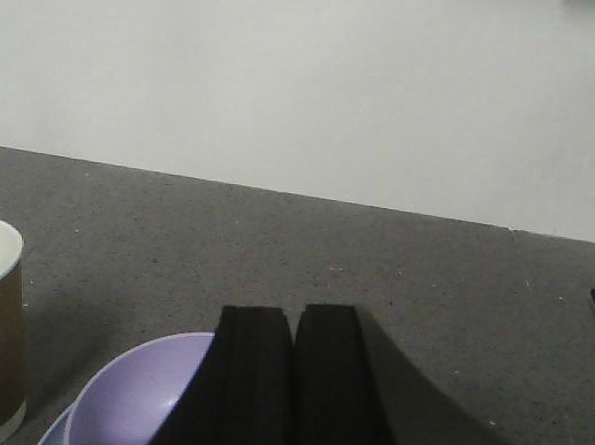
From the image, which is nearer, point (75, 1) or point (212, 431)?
point (212, 431)

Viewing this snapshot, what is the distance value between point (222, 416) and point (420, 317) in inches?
17.72

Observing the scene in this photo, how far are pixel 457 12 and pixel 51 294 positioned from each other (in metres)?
0.46

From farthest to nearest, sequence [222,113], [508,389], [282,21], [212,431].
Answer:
1. [222,113]
2. [282,21]
3. [508,389]
4. [212,431]

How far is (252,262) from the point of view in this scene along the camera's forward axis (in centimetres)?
56.3

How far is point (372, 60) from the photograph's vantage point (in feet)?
1.97

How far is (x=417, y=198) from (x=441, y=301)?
0.552 ft

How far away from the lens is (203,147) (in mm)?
688

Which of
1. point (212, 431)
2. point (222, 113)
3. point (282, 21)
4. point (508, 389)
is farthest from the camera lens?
point (222, 113)

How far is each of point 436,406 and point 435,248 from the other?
1.790 feet

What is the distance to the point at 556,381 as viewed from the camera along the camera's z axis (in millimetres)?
459

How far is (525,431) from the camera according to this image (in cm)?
41.3

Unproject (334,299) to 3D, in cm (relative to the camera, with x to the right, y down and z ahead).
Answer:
(3.4, 7.0, 52.3)

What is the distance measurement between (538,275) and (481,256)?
0.183ft

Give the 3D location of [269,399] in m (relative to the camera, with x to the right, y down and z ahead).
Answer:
(-0.004, 0.026, 0.084)

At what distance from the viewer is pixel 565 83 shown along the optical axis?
0.57m

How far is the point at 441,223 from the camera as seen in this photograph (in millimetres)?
657

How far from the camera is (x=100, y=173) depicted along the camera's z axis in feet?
2.30

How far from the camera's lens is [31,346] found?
1.466 ft

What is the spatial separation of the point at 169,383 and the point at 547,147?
17.92 inches

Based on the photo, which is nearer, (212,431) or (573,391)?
(212,431)

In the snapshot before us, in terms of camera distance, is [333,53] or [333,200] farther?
[333,200]

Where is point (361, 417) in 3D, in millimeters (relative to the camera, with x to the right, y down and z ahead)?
(9, 28, 84)
